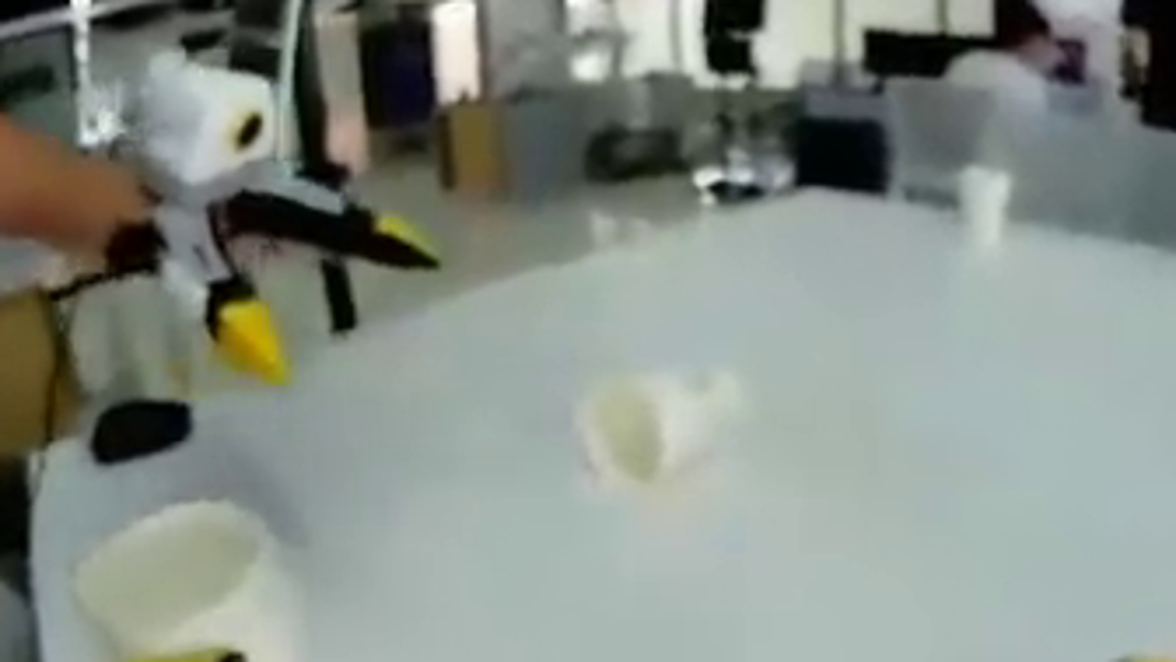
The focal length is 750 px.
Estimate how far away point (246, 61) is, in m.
0.729
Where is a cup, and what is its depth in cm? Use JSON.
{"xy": [652, 425], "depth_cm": 42.1}
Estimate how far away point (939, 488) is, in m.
0.411
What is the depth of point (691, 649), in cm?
30.6
